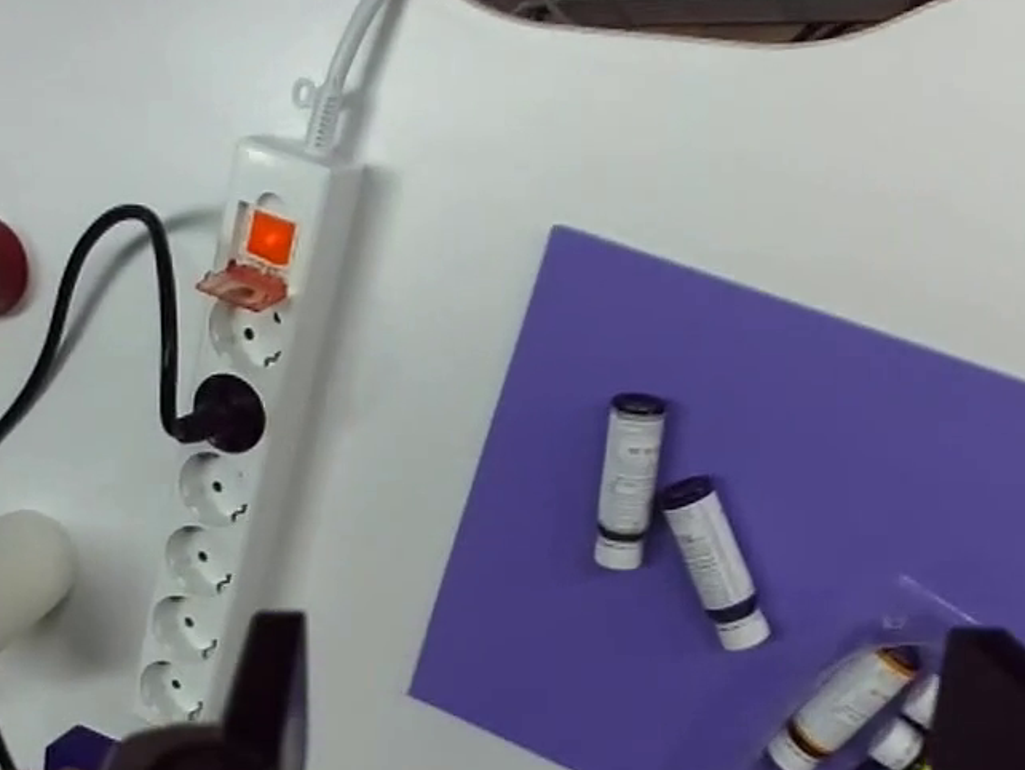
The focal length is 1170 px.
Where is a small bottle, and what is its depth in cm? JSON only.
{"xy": [690, 500], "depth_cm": 51.6}
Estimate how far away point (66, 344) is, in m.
0.633
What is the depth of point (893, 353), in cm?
48.6
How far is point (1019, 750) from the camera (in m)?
0.139
